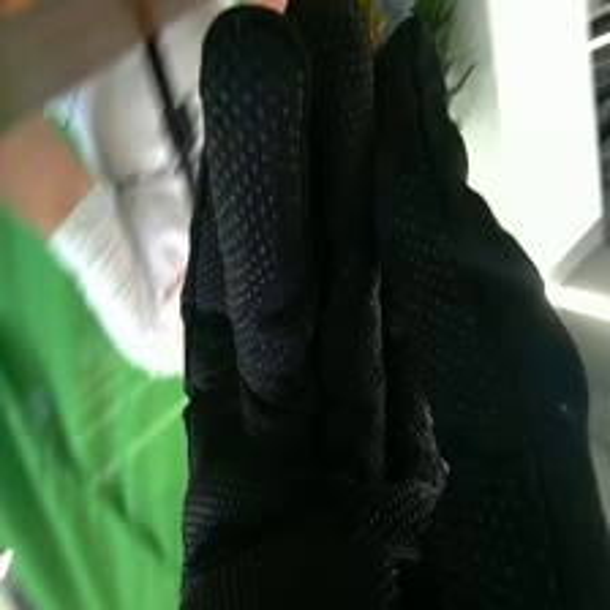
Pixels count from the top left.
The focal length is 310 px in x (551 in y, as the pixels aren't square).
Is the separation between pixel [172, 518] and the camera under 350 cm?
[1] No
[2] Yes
2
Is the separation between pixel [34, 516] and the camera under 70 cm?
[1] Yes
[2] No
2
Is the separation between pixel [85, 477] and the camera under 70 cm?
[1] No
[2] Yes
1
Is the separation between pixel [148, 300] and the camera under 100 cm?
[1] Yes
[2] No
1
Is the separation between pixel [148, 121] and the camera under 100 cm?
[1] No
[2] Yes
2
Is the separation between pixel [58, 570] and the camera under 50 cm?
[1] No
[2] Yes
1
